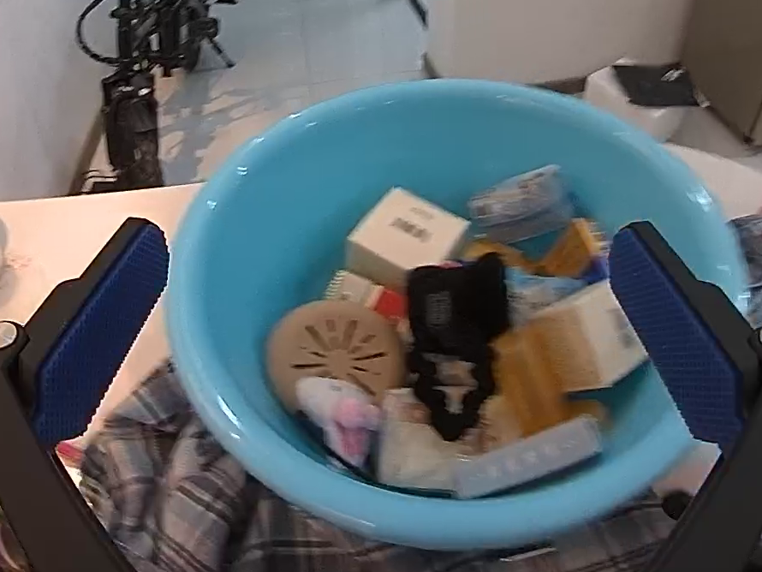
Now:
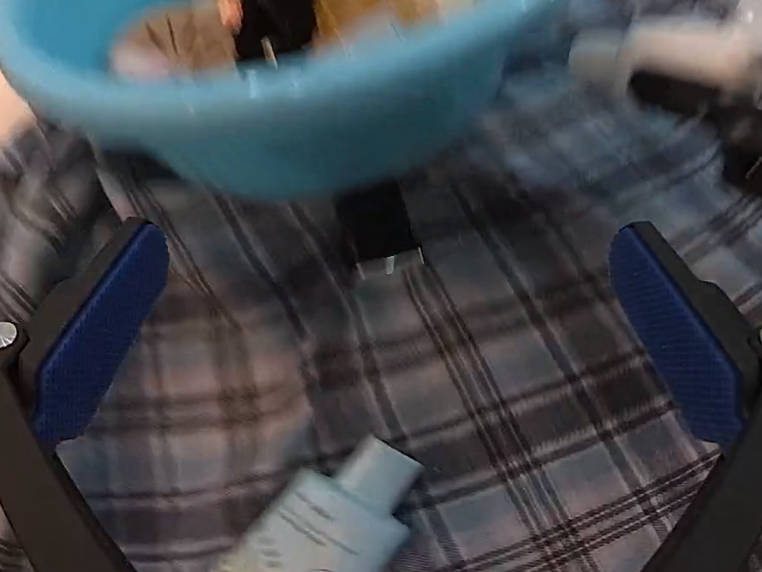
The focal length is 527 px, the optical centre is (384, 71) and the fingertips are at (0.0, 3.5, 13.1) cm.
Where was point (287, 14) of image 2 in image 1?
[464, 358]
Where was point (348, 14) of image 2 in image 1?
[524, 369]
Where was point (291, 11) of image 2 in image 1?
[469, 357]
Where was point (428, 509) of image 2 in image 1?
out of view
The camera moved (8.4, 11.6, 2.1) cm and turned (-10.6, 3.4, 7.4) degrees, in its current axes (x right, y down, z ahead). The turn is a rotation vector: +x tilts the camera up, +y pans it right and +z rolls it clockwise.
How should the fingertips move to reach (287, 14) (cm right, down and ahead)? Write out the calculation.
Same point in image 1: (464, 358)
Lens distortion: too large to triangulate
Estimated depth ≈ 22.2 cm
Right of the camera = (x − centre x) × depth / focal length = (287 − 384) × 22.2 / 527 = -4.1 cm
Down from the camera = (y − centre y) × depth / focal length = (14 − 71) × 22.2 / 527 = -2.4 cm
From the fingertips = (right, down, depth) − fingertips = (-4.1, -2.4, 22.2) − (0.0, 3.5, 13.1) = (-4.1, -5.9, 9.1) cm
Between the fingers? no
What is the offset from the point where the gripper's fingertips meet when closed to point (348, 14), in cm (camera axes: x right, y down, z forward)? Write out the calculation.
Same point in image 1: (524, 369)
Lens distortion: too large to triangulate
Estimated depth ≈ 22.2 cm
Right of the camera = (x − centre x) × depth / focal length = (348 − 384) × 22.2 / 527 = -1.5 cm
Down from the camera = (y − centre y) × depth / focal length = (14 − 71) × 22.2 / 527 = -2.4 cm
From the fingertips = (right, down, depth) − fingertips = (-1.5, -2.4, 22.2) − (0.0, 3.5, 13.1) = (-1.5, -5.9, 9.1) cm
Between the fingers? no
